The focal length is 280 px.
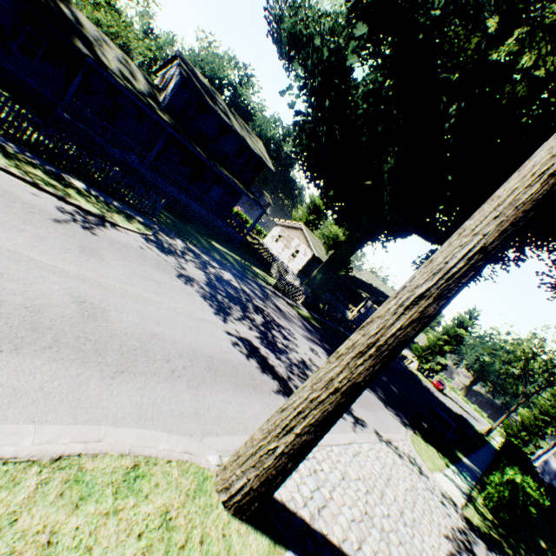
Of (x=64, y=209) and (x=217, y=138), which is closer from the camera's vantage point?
(x=64, y=209)

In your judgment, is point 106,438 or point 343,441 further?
point 343,441

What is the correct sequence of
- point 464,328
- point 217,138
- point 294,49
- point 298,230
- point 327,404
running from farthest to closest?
point 464,328, point 298,230, point 217,138, point 294,49, point 327,404

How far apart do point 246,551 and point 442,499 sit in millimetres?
10363

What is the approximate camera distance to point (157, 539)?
335 cm

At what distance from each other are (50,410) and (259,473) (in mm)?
3068

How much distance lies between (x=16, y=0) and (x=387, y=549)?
29.5 m

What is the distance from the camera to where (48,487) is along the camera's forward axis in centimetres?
306

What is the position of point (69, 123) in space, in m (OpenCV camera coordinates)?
(-15.51, -11.49, 20.72)

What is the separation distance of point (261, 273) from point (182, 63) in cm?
1798

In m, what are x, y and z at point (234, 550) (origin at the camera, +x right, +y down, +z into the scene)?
(-0.61, 3.77, 3.85)

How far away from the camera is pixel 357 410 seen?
480 inches

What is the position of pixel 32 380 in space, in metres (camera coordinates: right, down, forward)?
(-3.52, 1.46, 3.98)

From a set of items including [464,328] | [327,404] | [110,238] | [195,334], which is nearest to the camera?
[327,404]

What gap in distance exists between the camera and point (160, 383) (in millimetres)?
5566

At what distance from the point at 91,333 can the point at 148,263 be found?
4.81 metres

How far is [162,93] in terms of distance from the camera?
79.7 ft

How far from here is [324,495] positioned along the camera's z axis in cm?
612

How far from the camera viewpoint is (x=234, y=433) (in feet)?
19.2

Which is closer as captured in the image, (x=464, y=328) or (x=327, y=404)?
(x=327, y=404)

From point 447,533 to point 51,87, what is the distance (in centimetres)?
3042

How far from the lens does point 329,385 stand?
4039 mm

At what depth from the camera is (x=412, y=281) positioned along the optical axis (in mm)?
4020
